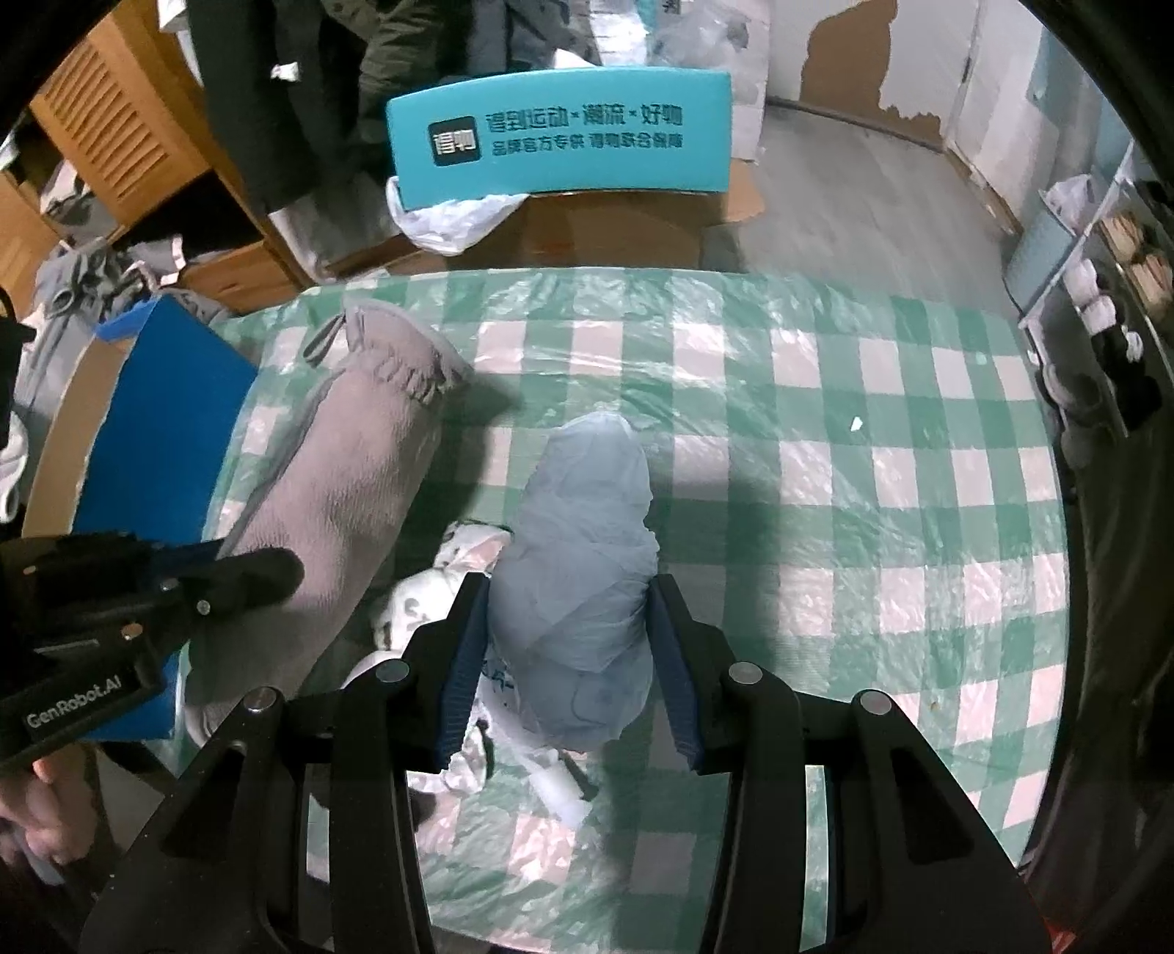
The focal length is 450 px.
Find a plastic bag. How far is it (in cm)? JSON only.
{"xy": [577, 568], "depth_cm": 10.3}
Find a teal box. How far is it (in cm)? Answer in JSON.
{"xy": [601, 127], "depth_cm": 33.4}
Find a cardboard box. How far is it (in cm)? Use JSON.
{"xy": [633, 230], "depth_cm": 45.8}
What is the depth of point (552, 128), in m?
0.338
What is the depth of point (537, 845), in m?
0.165
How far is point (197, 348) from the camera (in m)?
0.226
